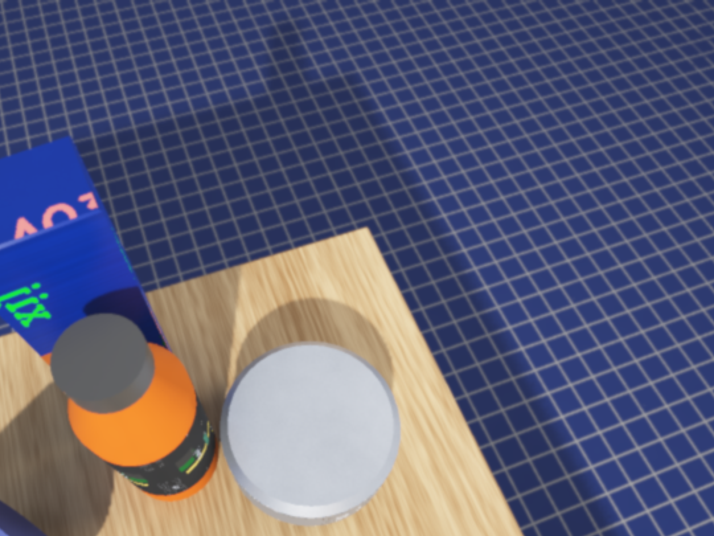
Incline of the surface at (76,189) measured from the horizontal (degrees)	0 deg
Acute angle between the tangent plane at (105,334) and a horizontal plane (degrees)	0 deg
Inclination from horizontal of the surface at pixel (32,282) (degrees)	90 deg
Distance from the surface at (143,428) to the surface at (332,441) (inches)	3.8in
